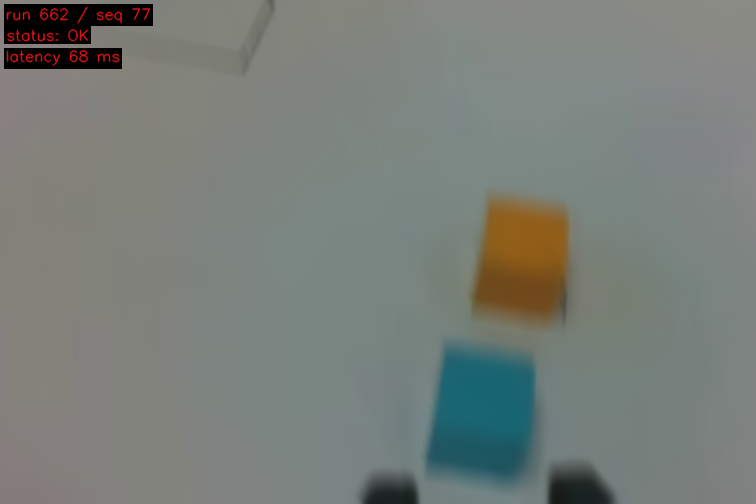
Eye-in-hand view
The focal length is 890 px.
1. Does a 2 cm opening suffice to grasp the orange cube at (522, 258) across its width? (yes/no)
no
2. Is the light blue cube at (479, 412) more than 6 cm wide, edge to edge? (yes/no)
no
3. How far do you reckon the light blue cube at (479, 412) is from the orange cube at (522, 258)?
8.4 cm
